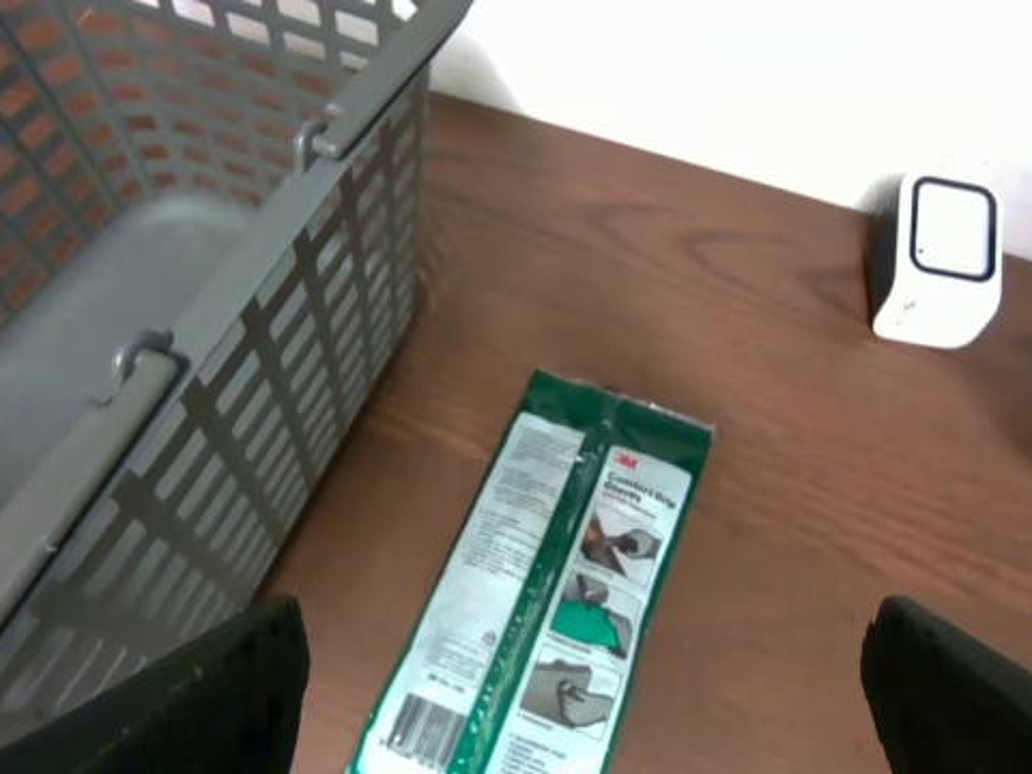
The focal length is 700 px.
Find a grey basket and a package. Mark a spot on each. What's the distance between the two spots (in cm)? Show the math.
Grey basket: pixel (158, 149), depth ≈ 49.3 cm
Package: pixel (512, 680), depth ≈ 40.8 cm
Gap in the image plane ≈ 43.0 cm
Depth gap = 49.3 - 40.8 = 8.5 cm
Total distance = √(gap in the image plane² + depth gap²) = √(43.0² + 8.5²) = 43.8 cm
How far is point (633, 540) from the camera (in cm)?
46.1
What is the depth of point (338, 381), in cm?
38.0
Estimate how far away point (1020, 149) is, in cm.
57.2
